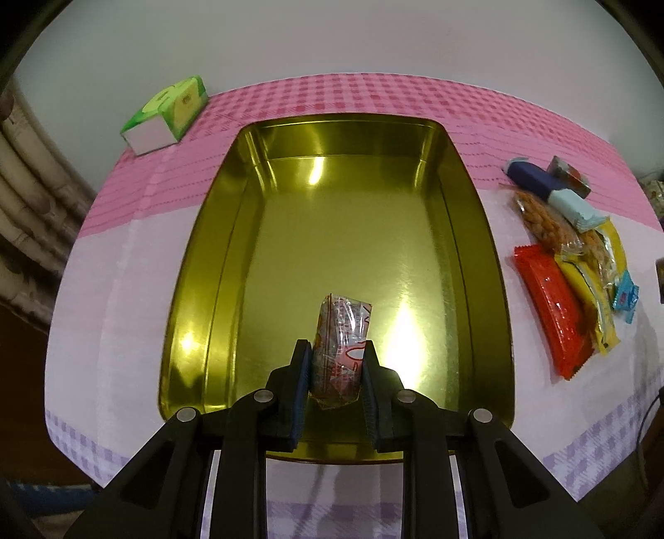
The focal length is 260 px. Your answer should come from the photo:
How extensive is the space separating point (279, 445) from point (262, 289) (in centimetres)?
11.9

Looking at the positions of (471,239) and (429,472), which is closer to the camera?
(429,472)

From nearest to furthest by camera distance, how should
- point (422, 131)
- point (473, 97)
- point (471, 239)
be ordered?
point (471, 239) → point (422, 131) → point (473, 97)

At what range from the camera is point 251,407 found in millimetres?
73

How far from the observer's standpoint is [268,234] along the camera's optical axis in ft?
0.622

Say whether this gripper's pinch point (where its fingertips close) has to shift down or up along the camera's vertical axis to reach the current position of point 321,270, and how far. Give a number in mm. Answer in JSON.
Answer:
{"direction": "up", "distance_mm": 42}

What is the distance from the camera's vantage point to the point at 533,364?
13.5 centimetres

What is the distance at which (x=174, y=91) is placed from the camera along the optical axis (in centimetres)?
24.7

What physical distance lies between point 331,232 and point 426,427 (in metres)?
0.150

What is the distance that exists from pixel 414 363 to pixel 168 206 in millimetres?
268

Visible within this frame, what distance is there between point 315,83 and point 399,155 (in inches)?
9.38

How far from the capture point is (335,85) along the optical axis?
0.306 m

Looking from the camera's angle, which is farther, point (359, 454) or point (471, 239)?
point (471, 239)

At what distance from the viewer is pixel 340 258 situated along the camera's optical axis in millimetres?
178

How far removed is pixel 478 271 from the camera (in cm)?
14.0

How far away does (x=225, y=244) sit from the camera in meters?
0.174

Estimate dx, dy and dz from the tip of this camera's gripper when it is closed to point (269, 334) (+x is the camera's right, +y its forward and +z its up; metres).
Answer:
(-0.041, 0.028, 0.000)

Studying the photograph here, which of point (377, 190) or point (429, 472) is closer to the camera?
point (429, 472)

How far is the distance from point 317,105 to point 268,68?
0.541 ft

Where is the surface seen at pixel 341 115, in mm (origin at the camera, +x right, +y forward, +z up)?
(7, 181, 139)

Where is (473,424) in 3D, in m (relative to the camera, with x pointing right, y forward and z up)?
(0.044, 0.062, -0.045)

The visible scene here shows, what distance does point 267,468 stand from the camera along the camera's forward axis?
12.3cm

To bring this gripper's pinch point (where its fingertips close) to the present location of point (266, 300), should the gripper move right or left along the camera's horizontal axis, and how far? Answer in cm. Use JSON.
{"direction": "left", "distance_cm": 4.5}

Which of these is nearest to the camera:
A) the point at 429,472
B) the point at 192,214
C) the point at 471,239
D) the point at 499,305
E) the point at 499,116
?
the point at 429,472

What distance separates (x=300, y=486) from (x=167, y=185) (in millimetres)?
313

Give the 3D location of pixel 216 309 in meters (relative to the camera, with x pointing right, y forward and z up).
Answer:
(-0.080, 0.160, -0.020)

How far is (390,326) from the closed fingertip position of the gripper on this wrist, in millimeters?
45
